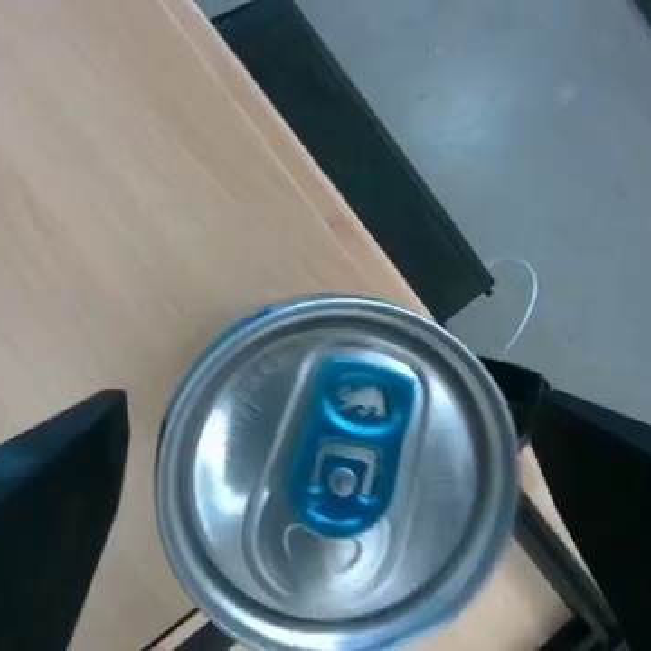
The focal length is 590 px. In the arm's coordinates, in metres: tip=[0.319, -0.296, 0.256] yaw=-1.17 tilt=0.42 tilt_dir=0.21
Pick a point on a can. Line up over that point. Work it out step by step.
Can: pixel (339, 449)
Spot straight below the gripper: (319, 405)
Gap right in the picture: about 0.005 m
Gap up in the picture: about -0.011 m
Picture right, in the arm's axes = (cos(yaw), sin(yaw)) = (cos(-1.17), sin(-1.17)) = (0.390, -0.921)
Picture up, in the arm's axes = (-sin(yaw), cos(yaw)) = (0.921, 0.390)
Move = gap right * picture right + gap up * picture up = 0.005 * (0.390, -0.921) + (-0.011) * (0.921, 0.390) = (-0.008, -0.009) m
Goal = tip + move = (0.319, -0.296) + (-0.008, -0.009) = (0.311, -0.305) m
Length of the move = sqrt((-0.008)^2 + (-0.009)^2) = 0.012 m
Lined up to begin with (within 0.02 m)? 0.012 < 0.02, so yes
